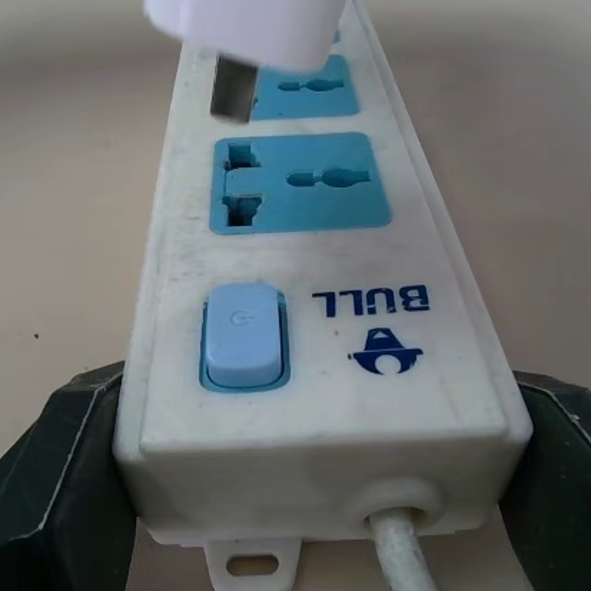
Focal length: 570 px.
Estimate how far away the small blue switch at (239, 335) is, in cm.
8.1
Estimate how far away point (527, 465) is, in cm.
7.6
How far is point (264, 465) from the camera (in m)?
0.073
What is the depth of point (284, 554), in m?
0.090
